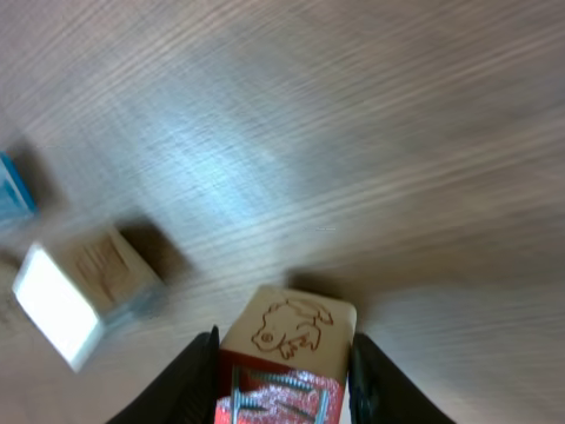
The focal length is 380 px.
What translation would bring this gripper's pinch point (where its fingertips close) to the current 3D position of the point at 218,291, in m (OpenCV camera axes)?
(-0.022, -0.007, 0.037)

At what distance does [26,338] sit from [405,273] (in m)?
0.19

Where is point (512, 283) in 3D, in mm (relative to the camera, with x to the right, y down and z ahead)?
(57, 18, 93)

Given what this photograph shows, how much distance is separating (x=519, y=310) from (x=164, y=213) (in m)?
0.11

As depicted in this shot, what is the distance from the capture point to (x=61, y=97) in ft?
0.45

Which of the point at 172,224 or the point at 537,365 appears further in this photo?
the point at 172,224

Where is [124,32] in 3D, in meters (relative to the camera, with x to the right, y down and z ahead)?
(-0.050, -0.056, 0.119)

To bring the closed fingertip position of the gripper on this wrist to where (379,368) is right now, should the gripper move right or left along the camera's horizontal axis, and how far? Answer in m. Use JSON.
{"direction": "right", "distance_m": 0.018}

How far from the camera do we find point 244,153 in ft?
0.37

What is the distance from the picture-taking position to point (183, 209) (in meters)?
0.13

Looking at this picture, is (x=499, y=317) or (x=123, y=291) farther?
(x=123, y=291)

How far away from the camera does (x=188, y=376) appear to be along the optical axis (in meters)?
0.07

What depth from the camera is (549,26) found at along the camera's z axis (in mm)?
77

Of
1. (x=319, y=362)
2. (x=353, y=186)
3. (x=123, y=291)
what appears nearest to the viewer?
(x=319, y=362)

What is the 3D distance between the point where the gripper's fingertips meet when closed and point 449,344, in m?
0.05

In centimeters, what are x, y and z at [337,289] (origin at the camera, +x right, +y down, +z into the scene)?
(1.6, 2.3, 11.3)

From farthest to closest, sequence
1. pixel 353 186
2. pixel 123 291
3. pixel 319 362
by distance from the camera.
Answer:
pixel 123 291 > pixel 353 186 > pixel 319 362

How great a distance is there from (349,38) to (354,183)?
0.04m

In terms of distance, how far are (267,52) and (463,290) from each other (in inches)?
3.20

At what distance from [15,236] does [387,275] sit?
16.1 cm

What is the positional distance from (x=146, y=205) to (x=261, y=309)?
0.06 metres

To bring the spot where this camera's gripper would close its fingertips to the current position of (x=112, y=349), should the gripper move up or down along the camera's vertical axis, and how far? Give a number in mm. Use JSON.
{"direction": "down", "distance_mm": 25}

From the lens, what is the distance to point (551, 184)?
85mm

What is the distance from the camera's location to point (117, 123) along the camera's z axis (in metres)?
0.13

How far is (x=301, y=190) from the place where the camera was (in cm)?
10.9

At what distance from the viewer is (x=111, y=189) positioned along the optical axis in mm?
139

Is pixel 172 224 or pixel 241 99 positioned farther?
pixel 172 224
